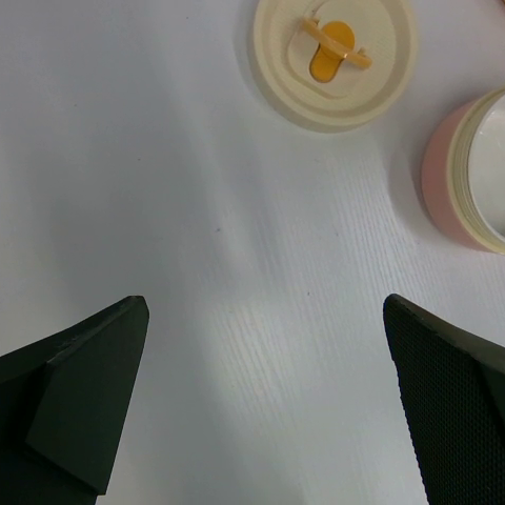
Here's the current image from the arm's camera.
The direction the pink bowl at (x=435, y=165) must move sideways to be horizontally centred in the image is left.
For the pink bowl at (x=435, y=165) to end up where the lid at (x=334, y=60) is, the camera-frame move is 7.2 cm left, 6.7 cm up and 1.2 cm back.
